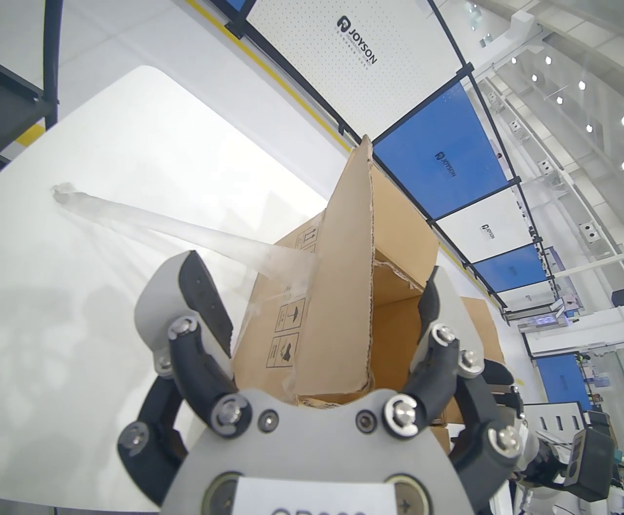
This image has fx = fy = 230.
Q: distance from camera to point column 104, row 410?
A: Point column 104, row 410 sits about 22.0 cm away.
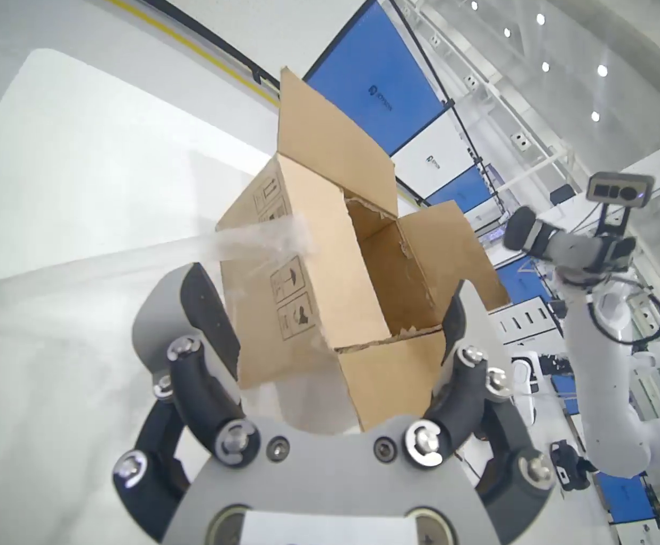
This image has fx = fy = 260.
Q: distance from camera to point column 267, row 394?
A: Point column 267, row 394 sits about 32.7 cm away.
